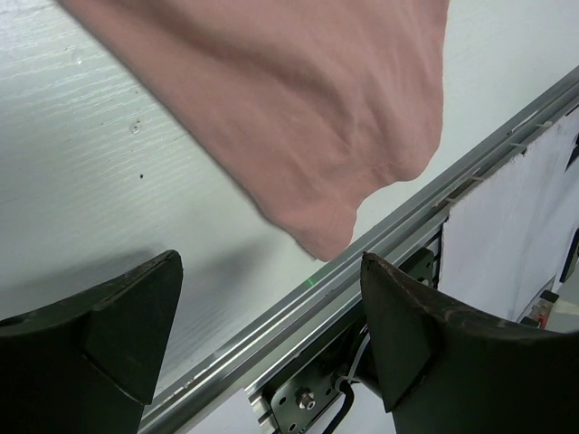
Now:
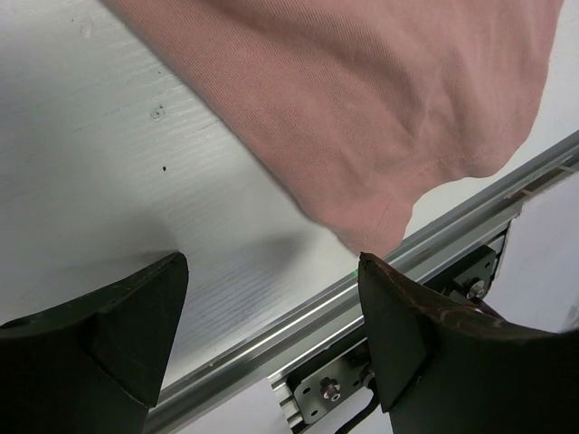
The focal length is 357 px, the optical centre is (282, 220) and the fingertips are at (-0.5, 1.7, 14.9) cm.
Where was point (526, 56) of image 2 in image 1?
[425, 81]
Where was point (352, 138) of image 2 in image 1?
[299, 146]
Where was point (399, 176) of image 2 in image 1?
[341, 182]
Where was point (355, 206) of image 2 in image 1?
[308, 208]
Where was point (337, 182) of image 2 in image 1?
[290, 185]
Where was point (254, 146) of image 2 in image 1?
[218, 154]
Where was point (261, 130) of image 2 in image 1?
[223, 140]
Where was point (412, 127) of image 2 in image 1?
[345, 135]
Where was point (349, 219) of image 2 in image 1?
[304, 220]
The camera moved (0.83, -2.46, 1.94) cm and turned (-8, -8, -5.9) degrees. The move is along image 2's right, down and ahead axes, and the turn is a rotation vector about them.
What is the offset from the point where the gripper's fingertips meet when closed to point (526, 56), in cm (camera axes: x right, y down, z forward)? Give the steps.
Same point in image 1: (425, 81)
Lens distortion: small
Corrected for the turn = (425, 81) rotated by (8, 8, 5.9) degrees = (518, 27)
Shift in y = 27 - 56 = -29 px
Pixels from centre = 27 - 220 = -193 px
Depth = (focal length * move down - pixels from centre * move ahead) / shift = (357 * (-2.46) - (-193) * 1.94) / (-29) = (-878.22 - (-374.42)) / (-29) = -503.8 / (-29) = 17.4 cm
Right of the camera: about 12.1 cm
Down from the camera: about -8.1 cm
From the fingertips = (right, down, depth) - fingertips = (12.1, -8.1, 17.4) - (-0.5, 1.7, 14.9) = (12.6, -9.8, 2.5) cm
If I closed now, would that point be between the fingertips? no
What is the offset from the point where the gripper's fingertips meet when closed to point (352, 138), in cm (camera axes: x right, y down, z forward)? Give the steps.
Same point in image 1: (299, 146)
Lens distortion: small
Corrected for the turn = (299, 146) rotated by (8, 8, 5.9) degrees = (362, 95)
Shift in y = 95 - 138 = -43 px
Pixels from centre = 95 - 220 = -125 px
Depth = (focal length * move down - pixels from centre * move ahead) / shift = (357 * (-2.46) - (-125) * 1.94) / (-43) = (-878.22 - (-242.5)) / (-43) = -635.72 / (-43) = 14.8 cm
Right of the camera = (x - centre x) * depth / focal length = (352 - 282) * 14.8 / 357 = 2.9 cm
Down from the camera = (y - centre y) * depth / focal length = (138 - 220) * 14.8 / 357 = -3.4 cm
From the fingertips = (right, down, depth) - fingertips = (2.9, -3.4, 14.8) - (-0.5, 1.7, 14.9) = (3.4, -5.1, -0.1) cm
If I closed now, would that point be between the fingertips? no
